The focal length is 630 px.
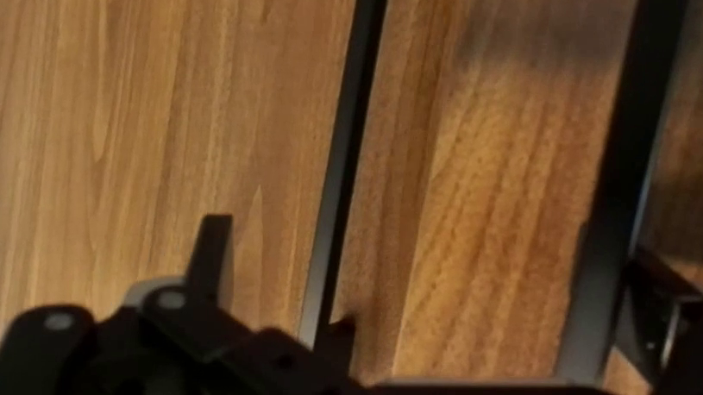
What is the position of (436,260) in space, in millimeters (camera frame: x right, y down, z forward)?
(36, 27, 278)

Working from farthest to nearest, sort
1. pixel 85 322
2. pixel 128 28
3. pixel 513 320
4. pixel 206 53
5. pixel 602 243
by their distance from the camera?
pixel 128 28 > pixel 206 53 > pixel 513 320 > pixel 602 243 > pixel 85 322

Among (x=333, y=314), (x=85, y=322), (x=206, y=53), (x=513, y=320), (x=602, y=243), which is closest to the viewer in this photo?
(x=85, y=322)

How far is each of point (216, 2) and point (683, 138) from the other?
0.237 m

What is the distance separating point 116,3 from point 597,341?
355 millimetres

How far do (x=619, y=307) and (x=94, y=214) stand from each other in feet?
1.162

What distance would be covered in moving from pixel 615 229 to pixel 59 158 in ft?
1.283

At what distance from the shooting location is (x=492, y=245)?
263 mm

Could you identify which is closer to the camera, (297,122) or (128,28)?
(297,122)

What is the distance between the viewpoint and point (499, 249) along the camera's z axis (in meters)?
0.262

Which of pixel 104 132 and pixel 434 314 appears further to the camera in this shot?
pixel 104 132

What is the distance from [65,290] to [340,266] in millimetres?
257

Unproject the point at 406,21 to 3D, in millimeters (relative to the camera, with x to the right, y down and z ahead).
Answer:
(24, -78, 282)

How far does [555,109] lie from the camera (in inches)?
9.75

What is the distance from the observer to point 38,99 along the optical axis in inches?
17.53

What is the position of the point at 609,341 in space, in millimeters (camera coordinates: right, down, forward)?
(56, 32, 149)

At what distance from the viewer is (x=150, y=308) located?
0.110 meters

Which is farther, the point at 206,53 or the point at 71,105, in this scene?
the point at 71,105

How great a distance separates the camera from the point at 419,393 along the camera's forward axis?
9.7 cm

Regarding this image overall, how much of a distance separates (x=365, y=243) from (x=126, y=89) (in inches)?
7.78

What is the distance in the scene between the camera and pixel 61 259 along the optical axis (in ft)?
1.432

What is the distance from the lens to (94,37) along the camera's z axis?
406 millimetres

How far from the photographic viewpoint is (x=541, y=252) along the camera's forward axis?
253mm
